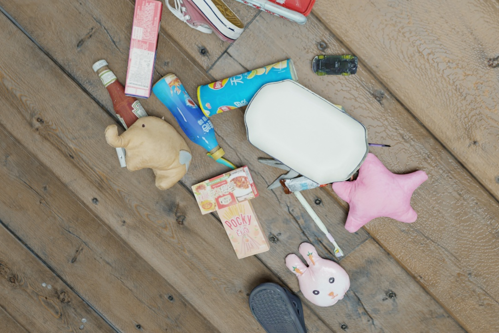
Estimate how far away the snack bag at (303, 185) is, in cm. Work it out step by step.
Edges: (284, 192), (326, 183)
Real size across the line of sight ≈ 9.7 cm
Apparent size = sqrt((326 - 284)^2 + (192 - 183)^2) = 43 px
Focal length ≈ 420 px
Distance = focal length * real size / apparent size = 420 * 9.7 / 43 = 94.7 cm
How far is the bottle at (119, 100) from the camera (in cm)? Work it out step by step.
Edges: (96, 61), (135, 121)
Real size across the line of sight ≈ 16.8 cm
Apparent size = sqrt((135 - 96)^2 + (121 - 61)^2) = 72 px
Distance = focal length * real size / apparent size = 420 * 16.8 / 72 = 98.0 cm
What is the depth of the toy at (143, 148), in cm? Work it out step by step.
Edges: (114, 124), (163, 189)
Real size across the line of sight ≈ 18.3 cm
Apparent size = sqrt((163 - 114)^2 + (189 - 124)^2) = 81 px
Distance = focal length * real size / apparent size = 420 * 18.3 / 81 = 94.9 cm
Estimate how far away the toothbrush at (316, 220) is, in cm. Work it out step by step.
Edges: (297, 191), (341, 256)
Real size across the line of sight ≈ 18.3 cm
Apparent size = sqrt((341 - 297)^2 + (256 - 191)^2) = 78 px
Distance = focal length * real size / apparent size = 420 * 18.3 / 78 = 98.5 cm
